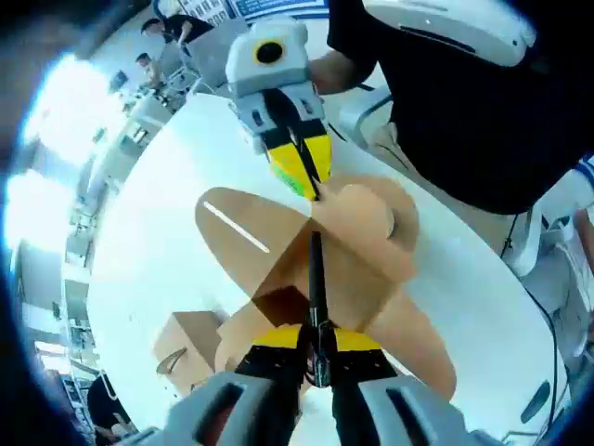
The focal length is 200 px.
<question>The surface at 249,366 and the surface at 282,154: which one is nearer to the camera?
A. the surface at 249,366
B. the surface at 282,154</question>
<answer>A</answer>
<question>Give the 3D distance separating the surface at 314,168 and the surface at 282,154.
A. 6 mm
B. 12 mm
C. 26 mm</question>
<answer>C</answer>
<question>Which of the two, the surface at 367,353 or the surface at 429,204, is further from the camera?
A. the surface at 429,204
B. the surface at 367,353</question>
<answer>A</answer>
